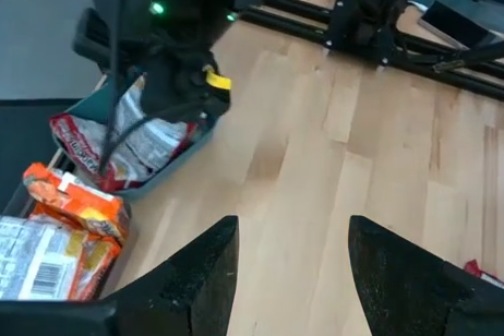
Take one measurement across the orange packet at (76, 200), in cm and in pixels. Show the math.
Actual size ≈ 4.3 cm
Edge pixels: (69, 219), (83, 183)
Size in pixels = sqrt((83 - 69)^2 + (219 - 183)^2) = 39 px
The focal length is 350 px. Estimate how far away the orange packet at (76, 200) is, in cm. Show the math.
Depth = focal length * actual size / size in pixels = 350 * 4.3 / 39 = 38.6 cm
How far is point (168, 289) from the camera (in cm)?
6.2
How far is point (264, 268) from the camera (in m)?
0.493
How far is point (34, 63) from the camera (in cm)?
157.1
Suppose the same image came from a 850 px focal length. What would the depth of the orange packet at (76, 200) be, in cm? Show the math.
Depth = focal length * actual size / size in pixels = 850 * 4.3 / 39 = 93.7 cm
